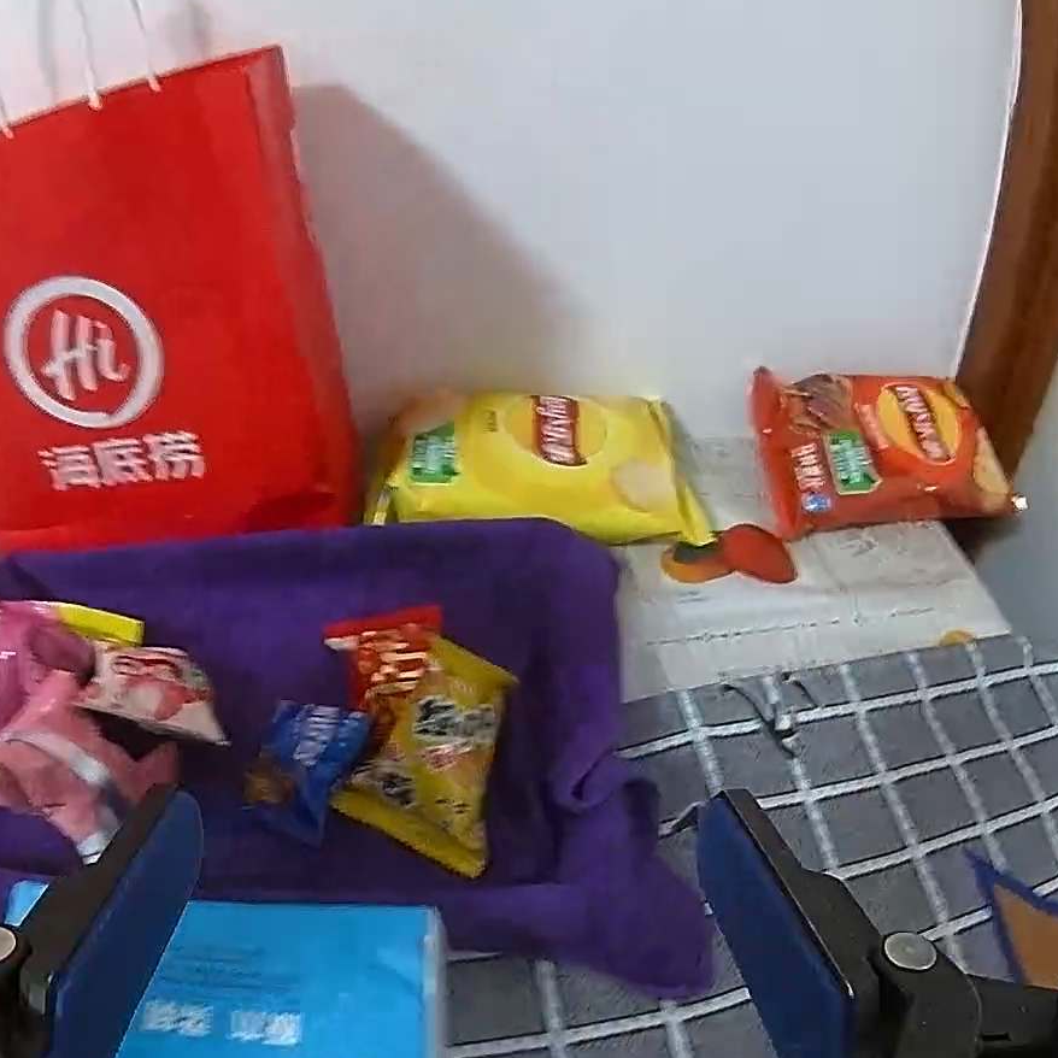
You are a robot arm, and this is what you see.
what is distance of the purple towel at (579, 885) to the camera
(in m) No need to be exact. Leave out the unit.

0.24

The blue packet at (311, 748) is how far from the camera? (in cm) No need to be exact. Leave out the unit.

30

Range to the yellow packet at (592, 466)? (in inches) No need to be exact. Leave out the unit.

16

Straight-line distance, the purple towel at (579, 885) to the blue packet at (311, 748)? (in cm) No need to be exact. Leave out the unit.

12

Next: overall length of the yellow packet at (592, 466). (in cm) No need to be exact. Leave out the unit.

17

